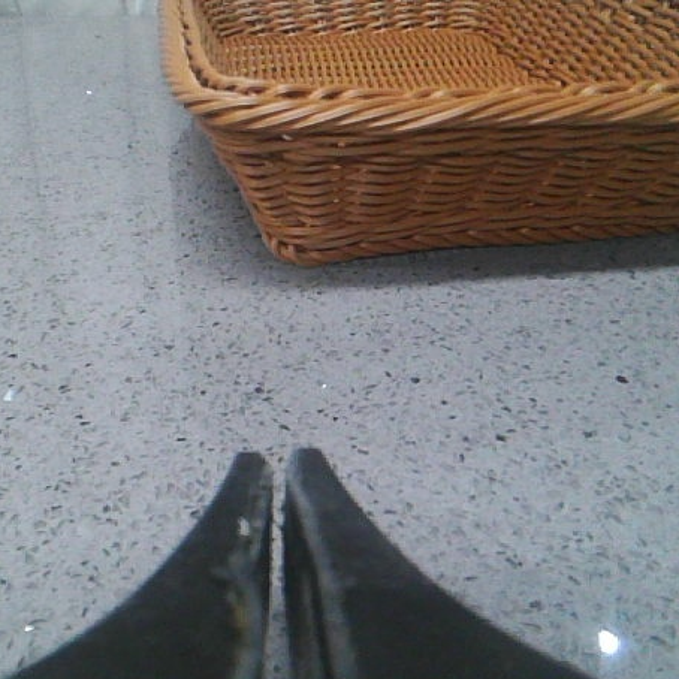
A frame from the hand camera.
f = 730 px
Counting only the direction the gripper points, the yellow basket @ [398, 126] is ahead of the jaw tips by 114 millimeters.
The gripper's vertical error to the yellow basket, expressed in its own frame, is 53 millimeters up.
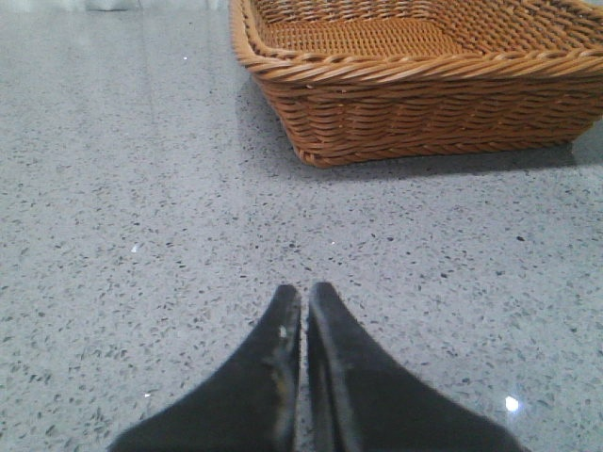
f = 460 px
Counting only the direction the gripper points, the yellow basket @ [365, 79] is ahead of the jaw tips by 113 millimeters.
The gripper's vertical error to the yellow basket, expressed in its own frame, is 53 millimeters up.
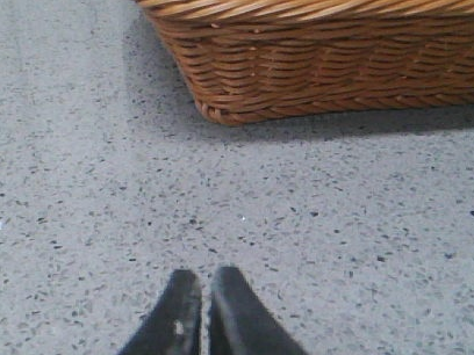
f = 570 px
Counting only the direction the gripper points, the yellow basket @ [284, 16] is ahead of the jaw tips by 113 millimeters.
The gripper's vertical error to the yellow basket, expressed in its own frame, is 53 millimeters up.
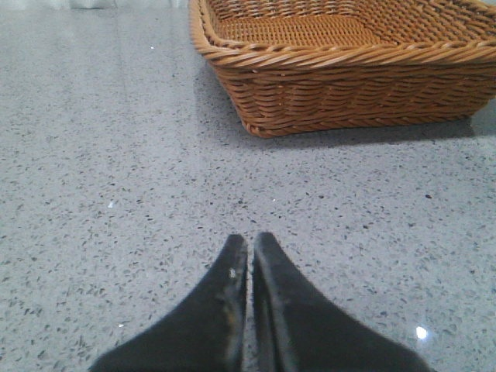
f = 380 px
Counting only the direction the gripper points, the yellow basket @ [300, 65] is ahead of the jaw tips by 113 millimeters.
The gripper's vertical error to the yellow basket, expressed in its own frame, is 53 millimeters up.
